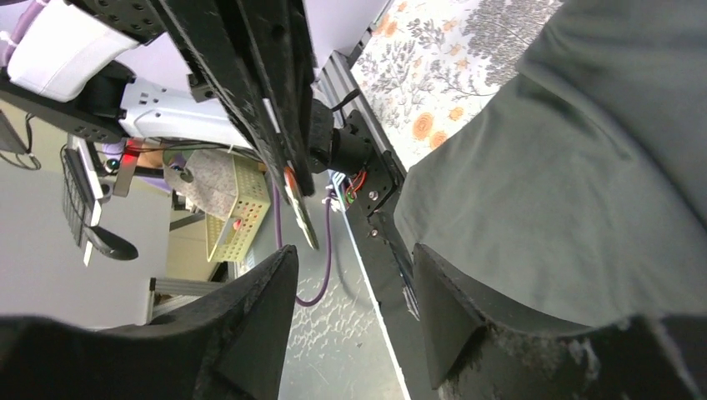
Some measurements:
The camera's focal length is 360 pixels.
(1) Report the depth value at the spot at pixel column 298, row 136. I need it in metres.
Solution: 0.182 metres, roughly.
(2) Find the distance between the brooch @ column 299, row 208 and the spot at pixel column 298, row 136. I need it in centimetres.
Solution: ~3.7 centimetres
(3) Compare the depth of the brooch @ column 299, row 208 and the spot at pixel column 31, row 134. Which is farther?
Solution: The more distant is the spot at pixel column 31, row 134.
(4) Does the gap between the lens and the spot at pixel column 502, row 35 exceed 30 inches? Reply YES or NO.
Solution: NO
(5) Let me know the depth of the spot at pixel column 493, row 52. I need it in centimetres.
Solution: Roughly 41.6 centimetres from the viewpoint.
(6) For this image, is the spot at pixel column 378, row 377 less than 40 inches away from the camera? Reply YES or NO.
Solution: YES
